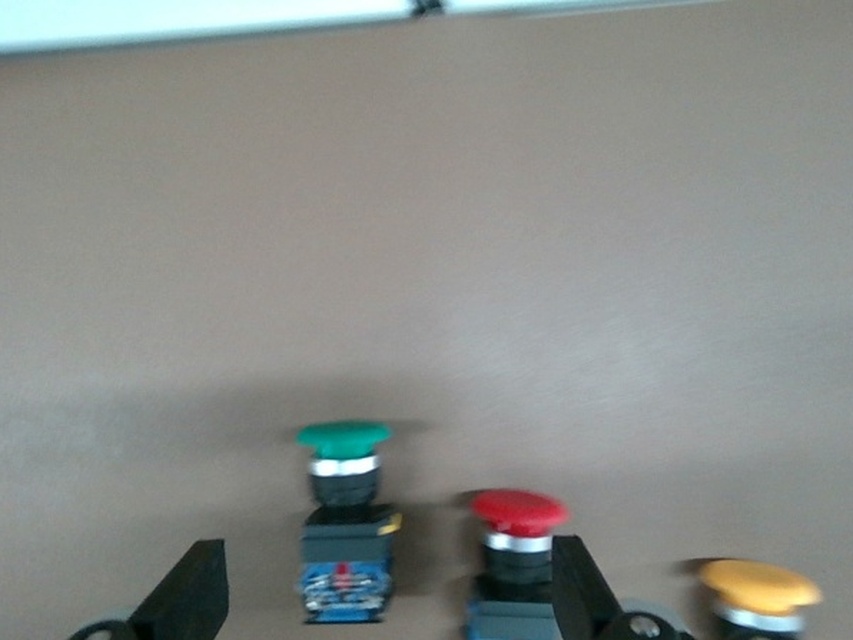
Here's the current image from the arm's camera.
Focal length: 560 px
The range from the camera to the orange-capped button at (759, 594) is 21.5 cm.
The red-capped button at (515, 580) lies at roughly 21.8 cm from the camera.
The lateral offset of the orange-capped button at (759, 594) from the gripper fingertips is 14.2 cm to the right.
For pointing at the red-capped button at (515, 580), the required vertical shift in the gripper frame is down.
